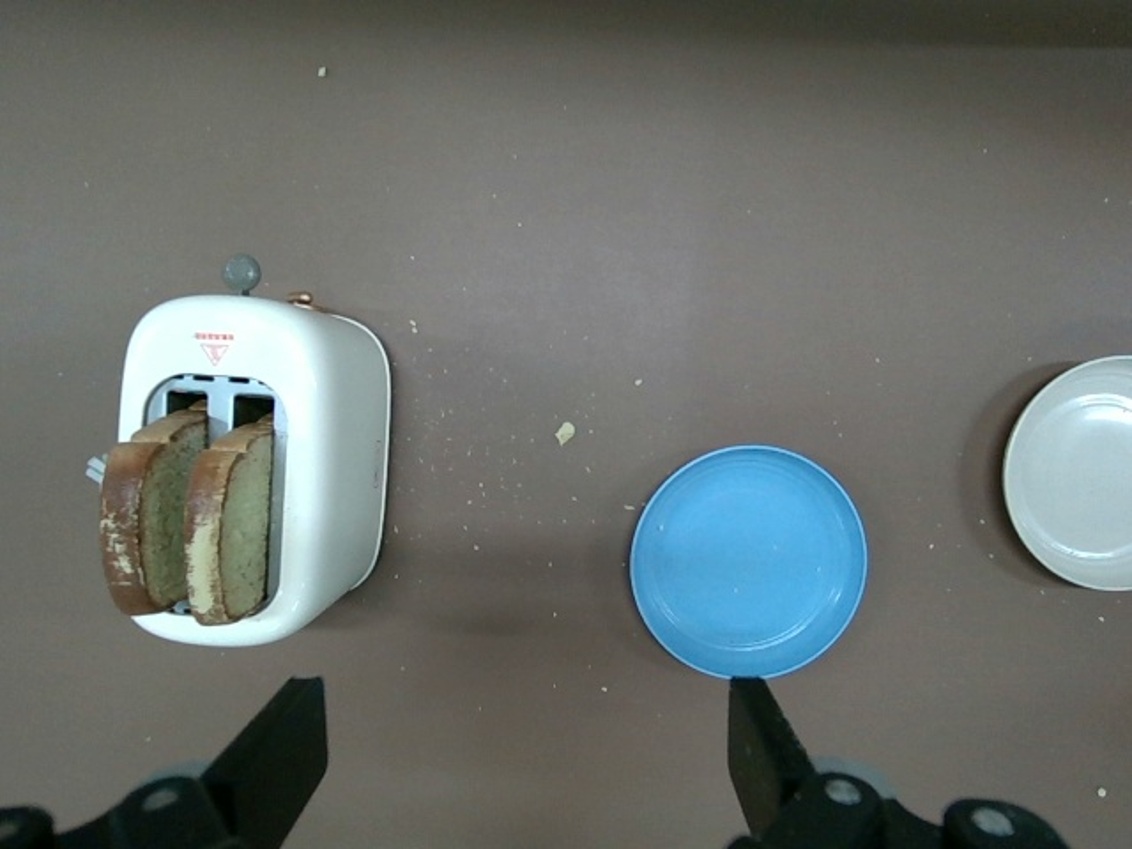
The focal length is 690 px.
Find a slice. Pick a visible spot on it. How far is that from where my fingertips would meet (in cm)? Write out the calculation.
Where the fingertips would meet: pixel (529, 690), depth ≈ 16.4 cm
Slice: pixel (147, 467), depth ≈ 35.8 cm
Ahead = object depth − fingertip depth = 35.8 − 16.4 = 19.4 cm
Right of the fingertips ≈ -21.4 cm
Down from the fingertips ≈ -4.3 cm
Straight-line distance = √(ahead² + right² + down²) = √(19.4² + (-21.4)² + (-4.3)²) = 29.2 cm
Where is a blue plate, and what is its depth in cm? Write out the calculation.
Position in the image: (749, 565)
Edges: (630, 561), (865, 561)
Size in pixels = 865 − 630 = 235 px
Real size ≈ 19.7 cm
Depth = focal length × real size ÷ size in pixels = 690 × 19.7 ÷ 235 = 57.8 cm
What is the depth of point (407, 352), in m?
0.58
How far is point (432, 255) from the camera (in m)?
0.57
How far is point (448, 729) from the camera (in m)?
0.59
